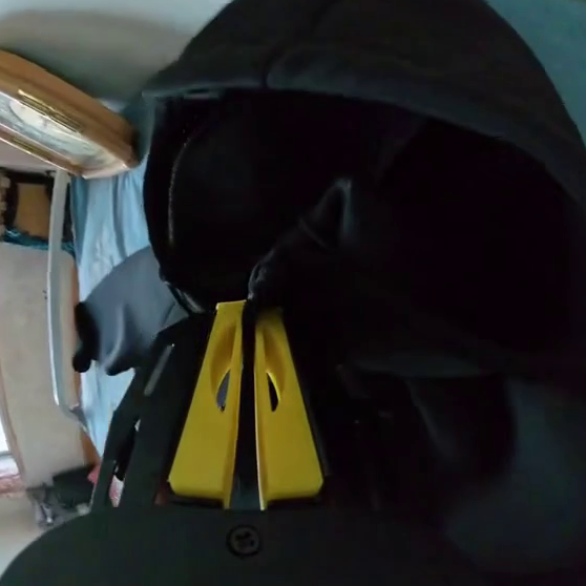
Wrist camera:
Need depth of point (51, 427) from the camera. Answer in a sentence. The z-distance from the camera to point (51, 427) is 2.144 meters.
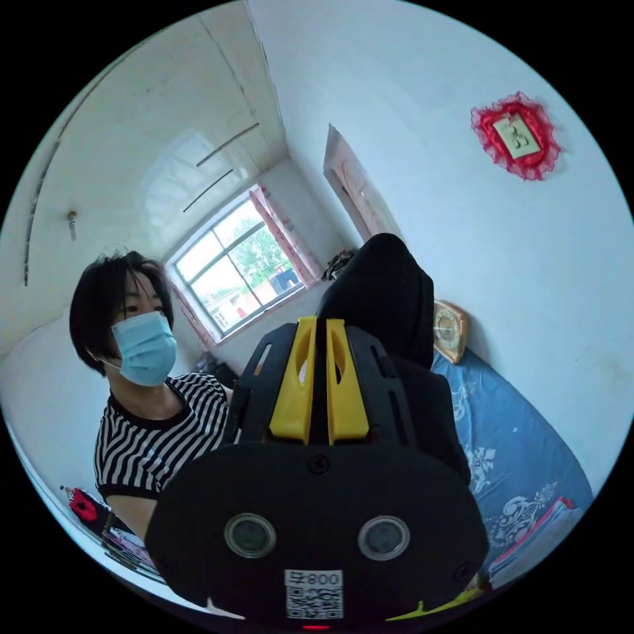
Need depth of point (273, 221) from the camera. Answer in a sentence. The z-distance from the camera to point (273, 221) is 2.689 meters.
